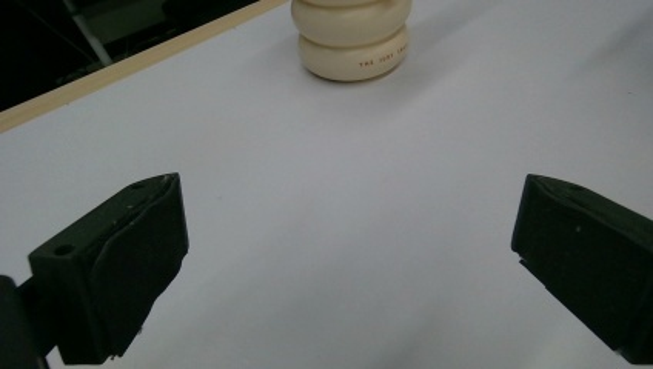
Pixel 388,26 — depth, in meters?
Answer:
Roughly 0.262 m from the viewpoint.
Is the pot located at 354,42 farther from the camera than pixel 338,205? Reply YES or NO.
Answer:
YES.
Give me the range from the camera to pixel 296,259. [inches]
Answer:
7.5 in or so.
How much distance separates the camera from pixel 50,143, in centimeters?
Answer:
That's 28.9 cm.
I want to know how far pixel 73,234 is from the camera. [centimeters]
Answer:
Looks like 6.3 cm.
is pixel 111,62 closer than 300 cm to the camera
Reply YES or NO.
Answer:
YES.
